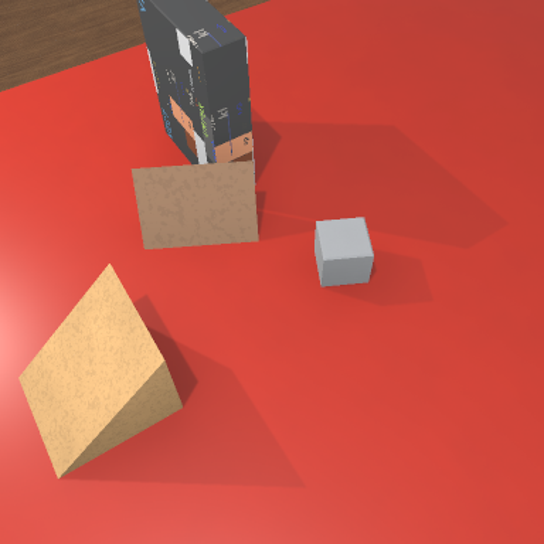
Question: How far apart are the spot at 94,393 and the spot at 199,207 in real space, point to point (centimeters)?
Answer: ~14.3 cm

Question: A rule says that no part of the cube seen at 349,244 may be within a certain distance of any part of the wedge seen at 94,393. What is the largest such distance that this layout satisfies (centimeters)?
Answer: ~11.4 cm

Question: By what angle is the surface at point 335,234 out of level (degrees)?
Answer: ~0°

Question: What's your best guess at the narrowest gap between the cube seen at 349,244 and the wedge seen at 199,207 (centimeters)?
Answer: ~3.9 cm

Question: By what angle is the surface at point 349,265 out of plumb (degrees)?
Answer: ~1°

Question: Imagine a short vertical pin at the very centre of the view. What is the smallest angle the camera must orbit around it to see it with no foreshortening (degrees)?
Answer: ~55°

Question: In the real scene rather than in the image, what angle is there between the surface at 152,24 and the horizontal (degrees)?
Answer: ~90°

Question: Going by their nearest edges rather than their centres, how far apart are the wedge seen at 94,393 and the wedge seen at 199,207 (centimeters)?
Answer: ~5.6 cm

